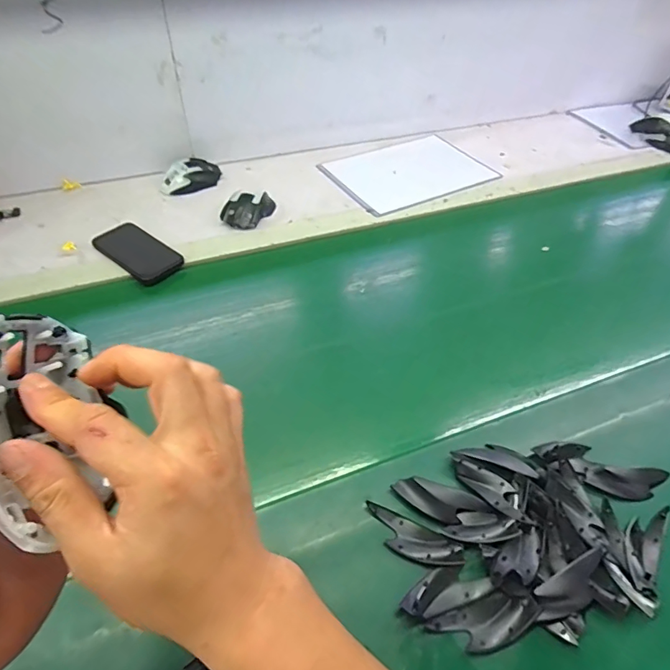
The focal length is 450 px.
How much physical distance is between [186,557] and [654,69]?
4.427ft

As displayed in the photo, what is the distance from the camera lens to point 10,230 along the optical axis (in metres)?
0.705

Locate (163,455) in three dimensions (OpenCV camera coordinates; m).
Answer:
(-0.081, 0.057, 0.214)

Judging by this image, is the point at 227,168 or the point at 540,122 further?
the point at 540,122

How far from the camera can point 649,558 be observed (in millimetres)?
443

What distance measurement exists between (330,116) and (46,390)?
0.808m

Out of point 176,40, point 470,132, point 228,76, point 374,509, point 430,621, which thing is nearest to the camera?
point 430,621

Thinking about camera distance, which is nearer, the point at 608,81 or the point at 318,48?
the point at 318,48

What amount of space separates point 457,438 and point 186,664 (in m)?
0.335

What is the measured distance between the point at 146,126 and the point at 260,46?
1.773ft

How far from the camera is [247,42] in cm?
73.3

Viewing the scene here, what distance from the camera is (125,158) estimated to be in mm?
1110

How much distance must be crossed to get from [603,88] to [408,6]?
56.5 cm

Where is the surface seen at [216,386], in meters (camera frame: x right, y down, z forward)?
(-0.066, 0.029, 0.255)

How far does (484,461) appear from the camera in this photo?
493 millimetres

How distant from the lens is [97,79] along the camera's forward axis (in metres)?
0.928

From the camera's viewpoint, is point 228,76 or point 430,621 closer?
point 430,621

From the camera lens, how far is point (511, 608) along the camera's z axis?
0.414 meters

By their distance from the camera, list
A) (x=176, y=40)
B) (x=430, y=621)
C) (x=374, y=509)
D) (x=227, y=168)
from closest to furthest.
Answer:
1. (x=430, y=621)
2. (x=374, y=509)
3. (x=176, y=40)
4. (x=227, y=168)

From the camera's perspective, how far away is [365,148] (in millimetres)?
936

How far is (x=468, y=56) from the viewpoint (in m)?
0.921

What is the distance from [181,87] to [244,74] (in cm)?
10.8

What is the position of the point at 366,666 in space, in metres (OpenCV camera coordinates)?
(0.018, 0.190, 0.261)
